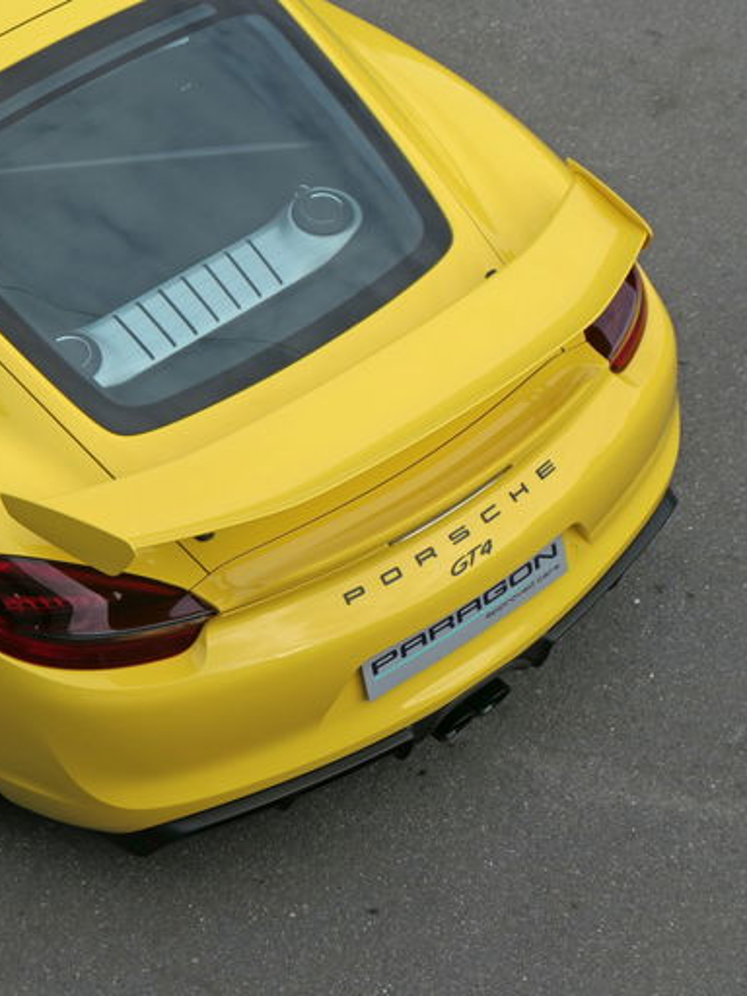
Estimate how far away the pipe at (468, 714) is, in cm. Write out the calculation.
Edge pixels: (434, 736), (508, 683)
Physical size ≈ 18.4 cm
Size in the image = sqrt((508 - 434)^2 + (736 - 683)^2) = 91 px
Focal length ≈ 2730 px
Depth = focal length * physical size / size in the image = 2730 * 18.4 / 91 = 552.0 cm
